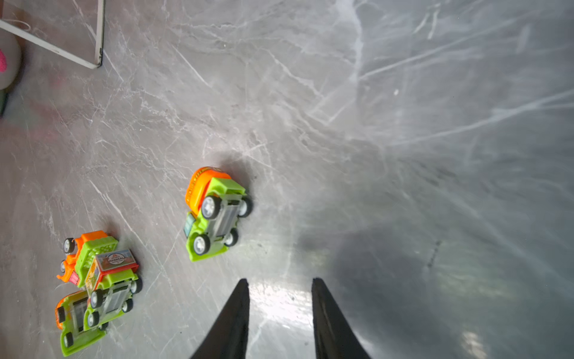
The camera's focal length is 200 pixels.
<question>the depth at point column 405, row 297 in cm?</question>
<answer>9.8</answer>
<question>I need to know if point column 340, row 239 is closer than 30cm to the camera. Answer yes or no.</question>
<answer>yes</answer>
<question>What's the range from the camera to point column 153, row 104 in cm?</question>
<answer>19.2</answer>
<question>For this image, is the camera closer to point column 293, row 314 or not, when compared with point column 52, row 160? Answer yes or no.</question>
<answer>yes</answer>
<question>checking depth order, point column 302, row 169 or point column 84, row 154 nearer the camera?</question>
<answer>point column 302, row 169</answer>
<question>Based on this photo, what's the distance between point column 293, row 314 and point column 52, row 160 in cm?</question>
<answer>38.2</answer>
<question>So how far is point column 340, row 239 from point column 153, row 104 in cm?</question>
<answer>19.9</answer>
